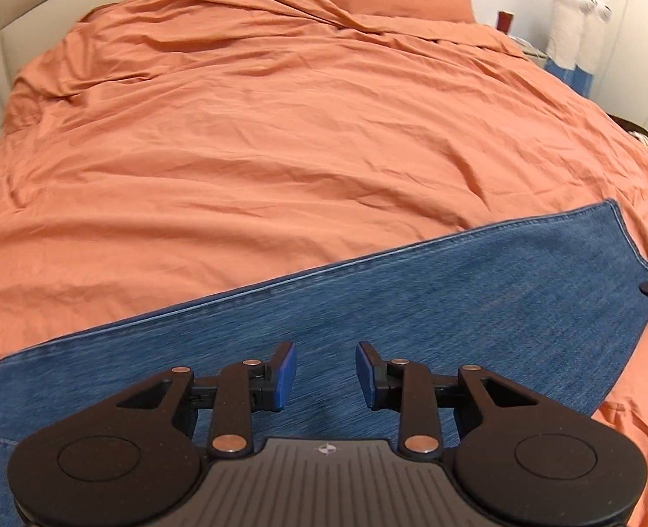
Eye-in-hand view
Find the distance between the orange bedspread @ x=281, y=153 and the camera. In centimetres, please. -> 36.8 cm
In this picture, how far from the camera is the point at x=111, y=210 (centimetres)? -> 30.0 cm
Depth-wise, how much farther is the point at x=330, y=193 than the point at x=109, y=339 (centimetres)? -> 10.9 cm
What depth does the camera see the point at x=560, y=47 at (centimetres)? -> 104.4 cm
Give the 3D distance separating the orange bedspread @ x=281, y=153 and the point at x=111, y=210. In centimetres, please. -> 20.8 cm
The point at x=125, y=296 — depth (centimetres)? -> 25.3 cm
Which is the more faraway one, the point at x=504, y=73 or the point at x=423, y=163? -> The point at x=504, y=73
